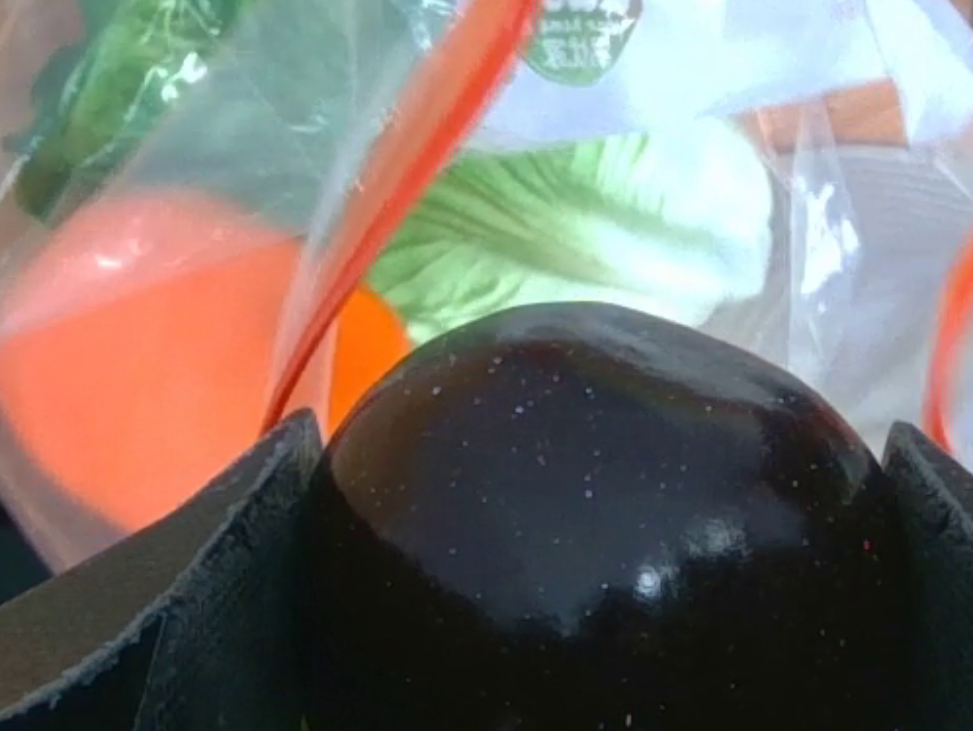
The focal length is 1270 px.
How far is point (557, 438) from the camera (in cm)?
11.9
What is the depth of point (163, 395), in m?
0.22
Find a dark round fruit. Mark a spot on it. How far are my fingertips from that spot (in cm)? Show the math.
Where the fingertips would meet: pixel (609, 452), depth ≈ 14.9 cm
Dark round fruit: pixel (610, 612), depth ≈ 11.1 cm
Ahead = object depth - fingertip depth = 11.1 - 14.9 = -3.8 cm
Right of the fingertips ≈ 0.0 cm
Down from the fingertips ≈ 0.9 cm
Distance = sqrt(ahead^2 + right^2 + down^2) = sqrt((-3.8)^2 + 0.0^2 + 0.9^2) = 3.9 cm
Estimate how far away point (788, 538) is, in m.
0.12
